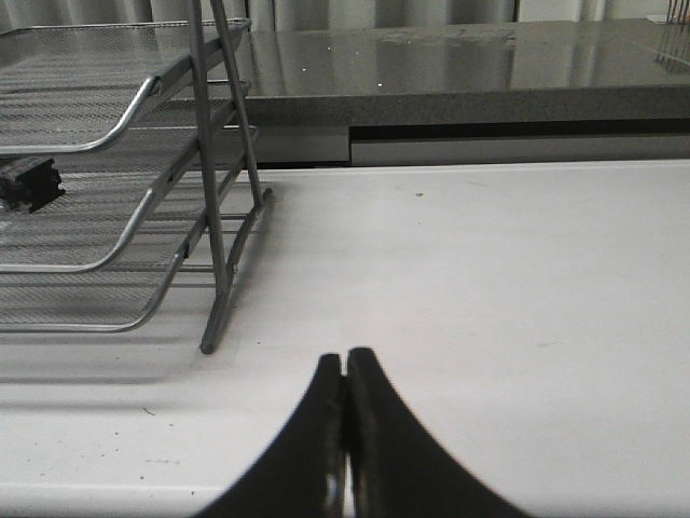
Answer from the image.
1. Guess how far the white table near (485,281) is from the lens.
459 millimeters or so.
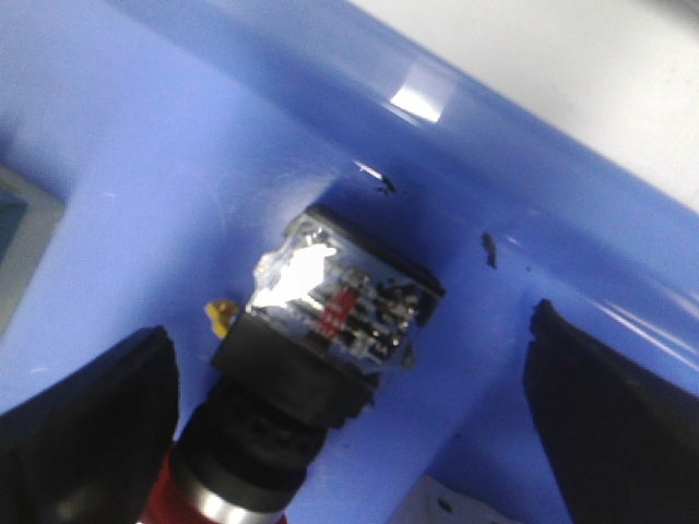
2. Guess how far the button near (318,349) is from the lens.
108 millimeters or so.
